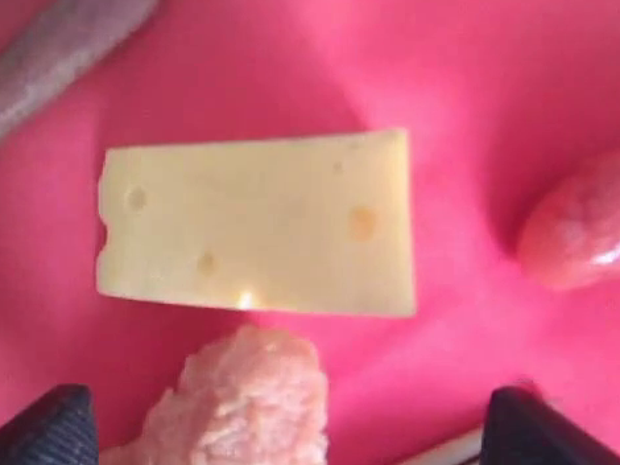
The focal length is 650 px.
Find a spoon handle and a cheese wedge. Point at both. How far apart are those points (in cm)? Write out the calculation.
Spoon handle: at (13, 79), depth ≈ 13.2 cm
Cheese wedge: at (256, 225), depth ≈ 12.1 cm
Gap across the image ≈ 5.8 cm
Depth gap = 13.2 - 12.1 = 1.1 cm
Total distance = √(gap across the image² + depth gap²) = √(5.8² + 1.1²) = 5.9 cm
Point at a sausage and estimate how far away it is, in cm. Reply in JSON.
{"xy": [619, 218], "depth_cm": 14.2}
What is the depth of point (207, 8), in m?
0.150
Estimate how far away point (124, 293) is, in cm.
13.8
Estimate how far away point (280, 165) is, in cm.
11.9
